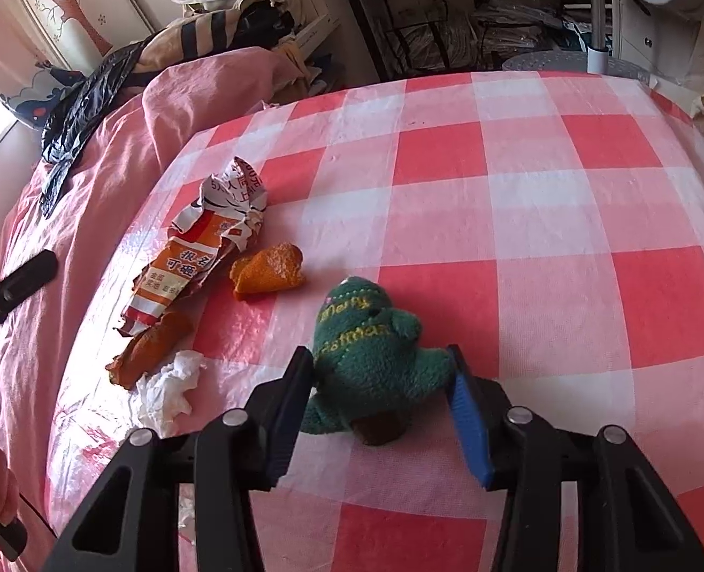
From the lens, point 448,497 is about 97 mm away.
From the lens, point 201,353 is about 174 mm away.
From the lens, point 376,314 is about 119 mm away.
